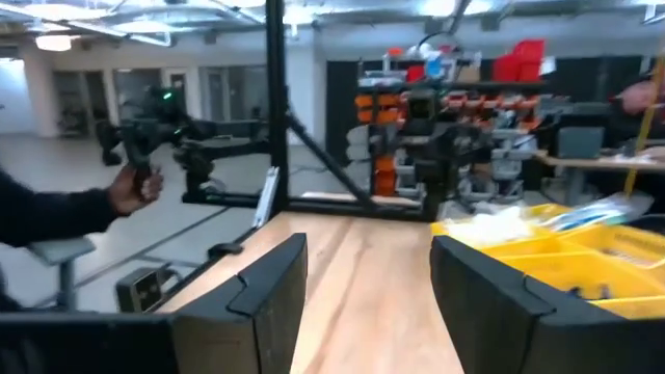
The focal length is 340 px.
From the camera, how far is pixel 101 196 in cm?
58.5

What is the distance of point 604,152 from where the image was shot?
1967 mm

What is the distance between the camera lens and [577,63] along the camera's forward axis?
11.289ft

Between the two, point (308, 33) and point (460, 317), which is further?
point (308, 33)

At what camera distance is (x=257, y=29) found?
4529mm

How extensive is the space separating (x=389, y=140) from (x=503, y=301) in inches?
20.93

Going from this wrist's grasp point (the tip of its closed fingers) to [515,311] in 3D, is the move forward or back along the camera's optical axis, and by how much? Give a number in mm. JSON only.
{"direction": "back", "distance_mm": 48}

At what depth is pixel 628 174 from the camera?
2014 mm

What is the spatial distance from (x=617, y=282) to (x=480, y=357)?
47.6 cm

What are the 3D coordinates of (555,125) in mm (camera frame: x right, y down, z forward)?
(1285, -367, 1932)

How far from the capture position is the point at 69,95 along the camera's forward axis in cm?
451.0

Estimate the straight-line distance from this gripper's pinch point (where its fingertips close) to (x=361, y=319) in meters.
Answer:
0.318

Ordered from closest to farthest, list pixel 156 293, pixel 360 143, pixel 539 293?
1. pixel 539 293
2. pixel 156 293
3. pixel 360 143

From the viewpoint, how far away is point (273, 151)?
781 mm

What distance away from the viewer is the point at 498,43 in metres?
3.928

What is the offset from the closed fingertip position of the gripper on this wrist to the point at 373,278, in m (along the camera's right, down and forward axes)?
(0.045, 0.112, 0.373)

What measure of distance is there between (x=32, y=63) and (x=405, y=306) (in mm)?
5912

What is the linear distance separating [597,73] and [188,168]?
162.83 inches

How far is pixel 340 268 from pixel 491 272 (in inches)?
17.73

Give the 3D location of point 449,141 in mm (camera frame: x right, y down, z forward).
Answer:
(191, -77, 557)

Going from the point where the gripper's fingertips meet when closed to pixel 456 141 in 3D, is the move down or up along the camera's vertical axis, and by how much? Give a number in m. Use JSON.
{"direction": "up", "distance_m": 0.096}

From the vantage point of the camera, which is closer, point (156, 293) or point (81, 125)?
point (156, 293)

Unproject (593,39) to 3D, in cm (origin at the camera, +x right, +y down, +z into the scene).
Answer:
(293.5, -167.9, 374.9)

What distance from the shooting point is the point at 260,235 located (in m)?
0.634

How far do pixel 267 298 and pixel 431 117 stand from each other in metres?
0.568

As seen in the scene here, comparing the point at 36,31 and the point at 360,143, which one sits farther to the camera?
the point at 36,31

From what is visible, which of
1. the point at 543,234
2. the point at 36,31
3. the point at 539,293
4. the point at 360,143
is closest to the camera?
the point at 539,293
